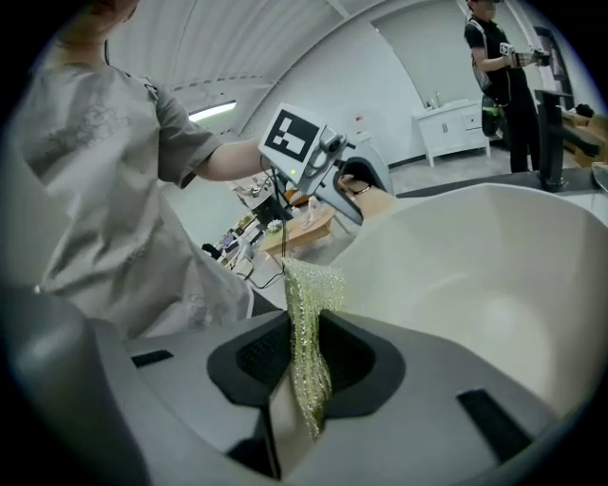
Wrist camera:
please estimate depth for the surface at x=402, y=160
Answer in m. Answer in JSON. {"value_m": 2.21}
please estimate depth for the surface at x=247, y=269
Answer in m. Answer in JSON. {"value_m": 2.42}
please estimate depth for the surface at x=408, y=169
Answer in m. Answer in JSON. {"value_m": 2.05}
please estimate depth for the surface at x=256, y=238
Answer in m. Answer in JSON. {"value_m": 3.43}
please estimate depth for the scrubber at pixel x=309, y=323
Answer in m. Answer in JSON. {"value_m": 0.09}
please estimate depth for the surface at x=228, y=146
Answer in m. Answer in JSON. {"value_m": 0.26}
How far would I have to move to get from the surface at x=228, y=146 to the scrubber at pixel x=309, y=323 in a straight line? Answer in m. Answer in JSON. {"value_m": 0.36}
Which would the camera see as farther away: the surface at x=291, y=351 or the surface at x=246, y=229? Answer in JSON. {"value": "surface at x=246, y=229"}
